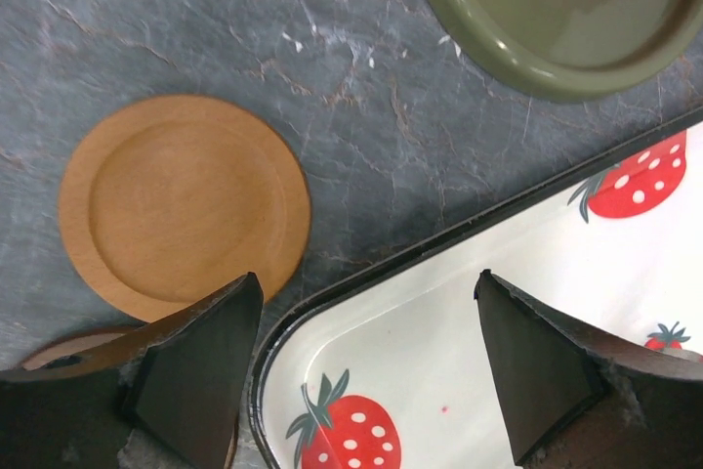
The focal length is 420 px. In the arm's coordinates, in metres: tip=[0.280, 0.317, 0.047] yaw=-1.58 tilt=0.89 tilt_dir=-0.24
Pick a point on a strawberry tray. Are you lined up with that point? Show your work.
Strawberry tray: at (643, 241)
Where the gripper would land if it went straight down: (353, 275)
Error right in the image ≈ 0.162 m
Error up in the image ≈ 0.011 m
Image right, in the arm's axes = (cos(yaw), sin(yaw)) = (cos(-1.58), sin(-1.58)) = (-0.009, -1.000)
Image up, in the arm's axes = (-sin(yaw), cos(yaw)) = (1.000, -0.009)
Move = error right * image right + error up * image up = 0.162 * (-0.009, -1.000) + 0.011 * (1.000, -0.009) = (0.010, -0.162) m
Goal = tip + move = (0.280, 0.317) + (0.010, -0.162) = (0.290, 0.155) m
Distance to move = sqrt(0.010^2 + (-0.162)^2) = 0.162 m
Lined up (within 0.02 m)? 0.162 >= 0.02, so no
